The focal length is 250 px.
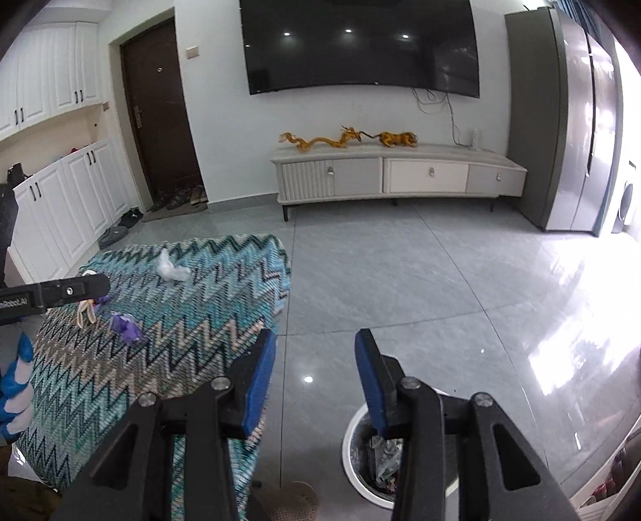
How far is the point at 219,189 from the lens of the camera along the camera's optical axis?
1706 millimetres

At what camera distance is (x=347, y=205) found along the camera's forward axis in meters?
1.66

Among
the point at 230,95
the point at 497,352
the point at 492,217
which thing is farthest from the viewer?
the point at 492,217

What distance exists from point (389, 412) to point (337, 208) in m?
1.60

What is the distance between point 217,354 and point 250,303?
9.1 centimetres

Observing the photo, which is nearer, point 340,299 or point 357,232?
point 340,299

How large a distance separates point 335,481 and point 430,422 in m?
0.63

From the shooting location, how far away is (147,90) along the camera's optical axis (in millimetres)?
1586

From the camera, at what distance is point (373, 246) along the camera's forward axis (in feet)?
4.10

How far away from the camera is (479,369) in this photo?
0.65 metres

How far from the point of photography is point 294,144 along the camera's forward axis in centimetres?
150.3

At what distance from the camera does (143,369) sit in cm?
25.4

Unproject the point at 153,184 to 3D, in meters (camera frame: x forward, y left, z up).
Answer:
(2.192, 1.784, 0.833)

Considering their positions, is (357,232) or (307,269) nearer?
(307,269)

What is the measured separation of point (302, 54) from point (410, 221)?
1.21 meters

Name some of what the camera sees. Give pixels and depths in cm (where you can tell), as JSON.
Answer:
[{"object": "bin", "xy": [354, 457], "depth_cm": 33.4}, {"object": "grey floor", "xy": [422, 280], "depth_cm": 101.8}, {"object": "clear bag", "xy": [171, 268]}, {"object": "bench", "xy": [175, 342], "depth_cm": 29.3}, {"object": "purple wrapper", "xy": [128, 328], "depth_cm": 27.9}]

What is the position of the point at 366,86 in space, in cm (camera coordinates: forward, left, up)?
(128.3, -28.9, 108.2)

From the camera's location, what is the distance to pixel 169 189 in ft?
7.28
